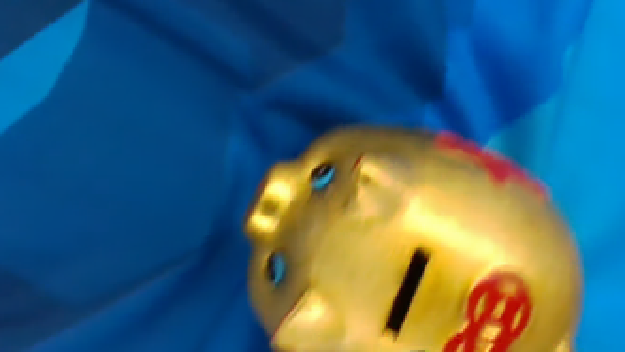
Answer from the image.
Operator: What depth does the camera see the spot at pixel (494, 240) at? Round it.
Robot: 14 in.
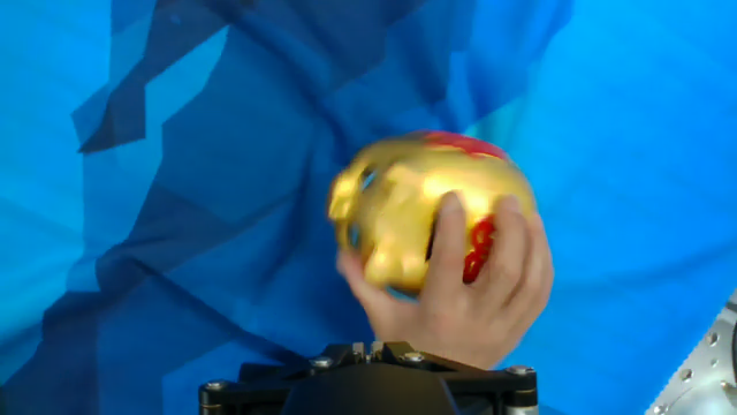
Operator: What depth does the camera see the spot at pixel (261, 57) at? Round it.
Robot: 16 in.
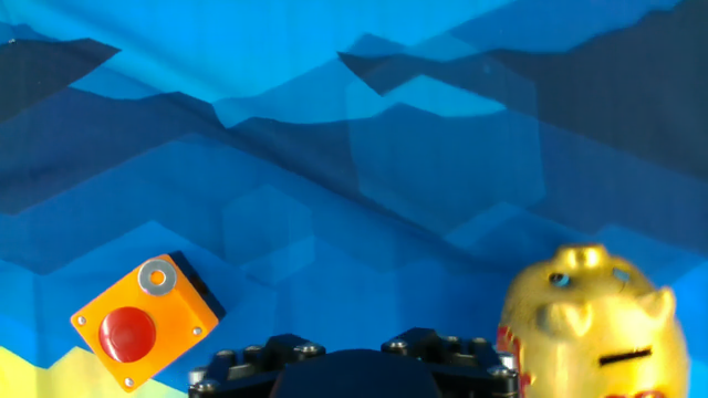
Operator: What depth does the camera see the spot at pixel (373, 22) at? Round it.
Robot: 17 in.
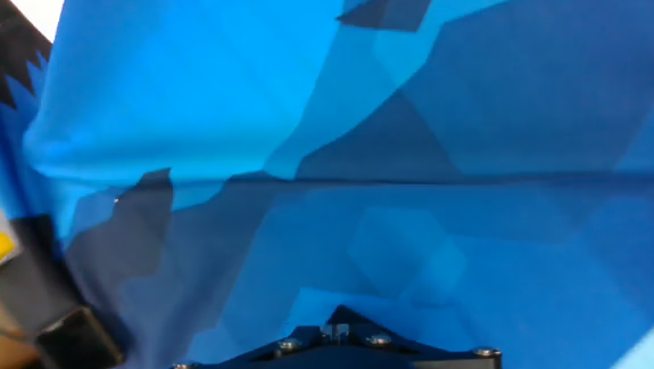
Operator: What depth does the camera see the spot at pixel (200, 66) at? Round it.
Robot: 15 in.
